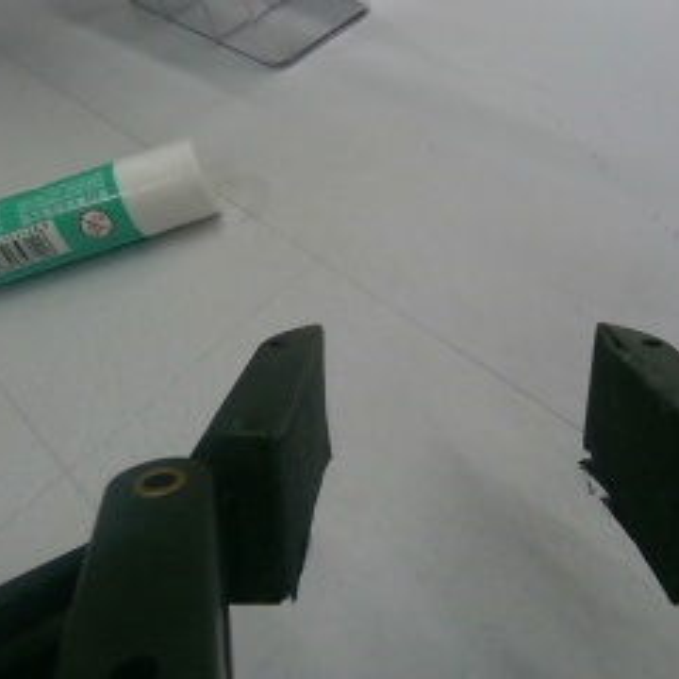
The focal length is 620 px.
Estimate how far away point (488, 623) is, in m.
0.129
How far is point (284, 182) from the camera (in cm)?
21.6
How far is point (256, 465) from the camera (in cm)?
7.2
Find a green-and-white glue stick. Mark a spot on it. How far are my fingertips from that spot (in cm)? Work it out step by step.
Where the fingertips would meet: pixel (452, 374), depth ~ 11.2 cm
Green-and-white glue stick: pixel (52, 219), depth ~ 18.7 cm
Ahead = object depth - fingertip depth = 18.7 - 11.2 = 7.5 cm
Right of the fingertips ~ -11.6 cm
Down from the fingertips ~ -4.3 cm
Distance = sqrt(ahead**2 + right**2 + down**2) = sqrt(7.5**2 + (-11.6)**2 + (-4.3)**2) = 14.5 cm
